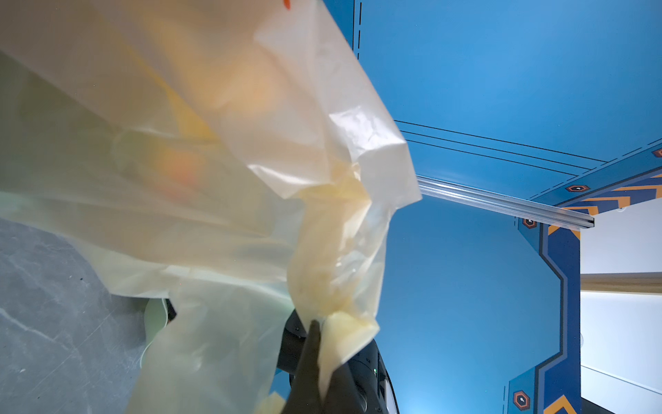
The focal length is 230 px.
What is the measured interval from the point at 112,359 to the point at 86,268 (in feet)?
0.397

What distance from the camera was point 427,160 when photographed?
72.3cm

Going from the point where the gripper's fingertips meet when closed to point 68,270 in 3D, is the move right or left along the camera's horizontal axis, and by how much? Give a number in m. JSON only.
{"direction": "left", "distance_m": 0.220}

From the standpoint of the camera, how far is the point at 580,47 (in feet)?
1.133

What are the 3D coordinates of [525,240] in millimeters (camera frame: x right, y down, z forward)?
(673, 114, 769)

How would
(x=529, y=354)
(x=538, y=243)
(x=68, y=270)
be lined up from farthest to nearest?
1. (x=538, y=243)
2. (x=529, y=354)
3. (x=68, y=270)

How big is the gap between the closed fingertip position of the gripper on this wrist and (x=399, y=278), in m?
0.746

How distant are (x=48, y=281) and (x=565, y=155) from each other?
0.887 metres

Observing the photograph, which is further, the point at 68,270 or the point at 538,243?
the point at 538,243

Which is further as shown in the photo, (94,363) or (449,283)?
(449,283)

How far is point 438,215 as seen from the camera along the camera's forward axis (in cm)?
81.8

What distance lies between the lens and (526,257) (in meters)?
0.754

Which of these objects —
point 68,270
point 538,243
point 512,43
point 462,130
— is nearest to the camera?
point 68,270

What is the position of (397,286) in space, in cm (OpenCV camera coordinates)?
(24.5, 25.5, 76.4)

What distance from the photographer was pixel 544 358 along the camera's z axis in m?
0.674

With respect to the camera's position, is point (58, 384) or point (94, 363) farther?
point (94, 363)

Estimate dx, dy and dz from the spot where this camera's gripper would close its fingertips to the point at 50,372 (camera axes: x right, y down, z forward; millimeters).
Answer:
(-242, 90, 112)

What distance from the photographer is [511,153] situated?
0.590 metres

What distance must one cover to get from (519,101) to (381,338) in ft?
2.209

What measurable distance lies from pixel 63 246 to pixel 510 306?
0.992 m

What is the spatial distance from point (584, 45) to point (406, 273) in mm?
622

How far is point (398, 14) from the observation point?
1.231ft

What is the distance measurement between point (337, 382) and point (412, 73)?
52.7cm

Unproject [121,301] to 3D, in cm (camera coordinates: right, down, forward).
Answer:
(-22.4, 10.1, 25.7)

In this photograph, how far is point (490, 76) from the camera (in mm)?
426

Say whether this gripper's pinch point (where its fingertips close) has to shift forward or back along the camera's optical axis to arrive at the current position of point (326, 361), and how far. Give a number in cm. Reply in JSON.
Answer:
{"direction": "back", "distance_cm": 1.9}

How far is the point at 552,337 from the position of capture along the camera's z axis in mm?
686
